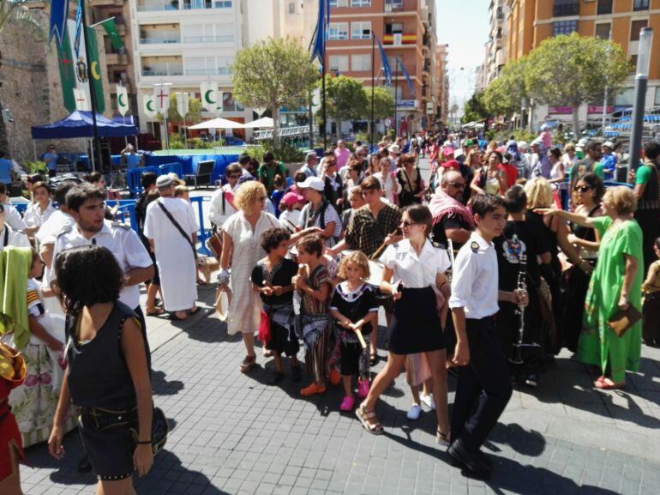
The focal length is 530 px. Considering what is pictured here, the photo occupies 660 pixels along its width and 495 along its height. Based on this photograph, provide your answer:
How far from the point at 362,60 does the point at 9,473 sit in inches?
2526

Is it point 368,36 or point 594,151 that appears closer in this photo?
point 594,151

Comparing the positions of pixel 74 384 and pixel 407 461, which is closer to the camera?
pixel 74 384

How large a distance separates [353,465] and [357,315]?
1.17 meters

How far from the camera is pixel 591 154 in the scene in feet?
32.1

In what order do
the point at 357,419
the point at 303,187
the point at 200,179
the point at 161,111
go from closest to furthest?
1. the point at 357,419
2. the point at 303,187
3. the point at 200,179
4. the point at 161,111

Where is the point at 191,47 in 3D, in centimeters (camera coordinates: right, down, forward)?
(-1453, -2096, 5569)

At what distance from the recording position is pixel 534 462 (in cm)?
366

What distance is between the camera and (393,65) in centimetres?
6600

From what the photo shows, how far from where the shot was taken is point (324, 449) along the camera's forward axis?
386 cm

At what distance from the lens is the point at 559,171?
469 inches

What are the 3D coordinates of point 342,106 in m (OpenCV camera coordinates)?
(1.09, -12.37, 46.69)

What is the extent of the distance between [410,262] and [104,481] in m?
2.29

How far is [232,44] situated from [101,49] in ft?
66.3

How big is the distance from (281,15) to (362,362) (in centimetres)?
7052

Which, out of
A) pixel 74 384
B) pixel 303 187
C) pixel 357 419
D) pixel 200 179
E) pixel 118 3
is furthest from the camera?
pixel 118 3

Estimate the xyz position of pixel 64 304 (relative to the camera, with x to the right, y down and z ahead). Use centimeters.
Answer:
(-126, 27, 252)

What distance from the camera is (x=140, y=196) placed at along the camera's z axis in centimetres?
721

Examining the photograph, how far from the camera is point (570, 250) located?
15.9 ft

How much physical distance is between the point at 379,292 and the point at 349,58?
62.1 meters

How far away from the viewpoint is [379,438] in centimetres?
398

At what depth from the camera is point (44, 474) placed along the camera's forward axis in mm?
3633

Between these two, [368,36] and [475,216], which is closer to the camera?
[475,216]
